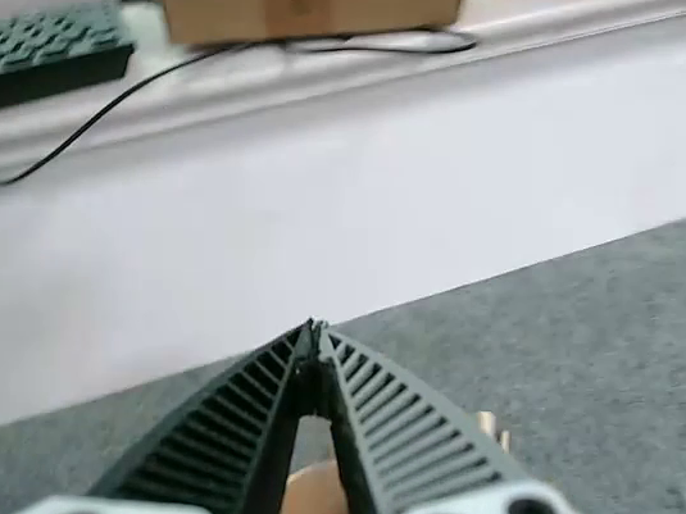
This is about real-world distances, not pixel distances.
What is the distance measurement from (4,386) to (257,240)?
0.24m

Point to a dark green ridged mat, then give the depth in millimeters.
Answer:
(27, 49), 342 millimeters

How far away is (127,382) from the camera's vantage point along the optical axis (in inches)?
20.23

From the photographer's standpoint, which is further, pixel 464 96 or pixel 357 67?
pixel 464 96

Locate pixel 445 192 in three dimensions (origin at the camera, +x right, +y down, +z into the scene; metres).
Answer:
(0.085, -0.053, 0.476)

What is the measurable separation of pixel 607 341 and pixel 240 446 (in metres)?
0.47

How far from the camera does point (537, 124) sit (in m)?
0.46

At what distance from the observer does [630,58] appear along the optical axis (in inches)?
17.29

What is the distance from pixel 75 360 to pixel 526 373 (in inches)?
14.72

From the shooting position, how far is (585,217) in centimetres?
53.9

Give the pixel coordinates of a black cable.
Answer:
(105, 109)

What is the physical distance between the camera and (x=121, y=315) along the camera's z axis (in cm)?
46.9

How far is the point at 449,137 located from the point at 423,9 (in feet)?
0.39

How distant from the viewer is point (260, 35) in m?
0.35

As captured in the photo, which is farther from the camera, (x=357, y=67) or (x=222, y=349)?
(x=222, y=349)

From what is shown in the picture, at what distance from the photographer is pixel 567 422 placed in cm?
44.6

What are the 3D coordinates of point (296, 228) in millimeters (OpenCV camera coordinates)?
(-37, -23, 460)

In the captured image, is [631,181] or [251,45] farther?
[631,181]

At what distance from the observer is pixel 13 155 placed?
35.2 centimetres

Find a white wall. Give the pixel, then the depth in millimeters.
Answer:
[323, 198], 448 millimeters
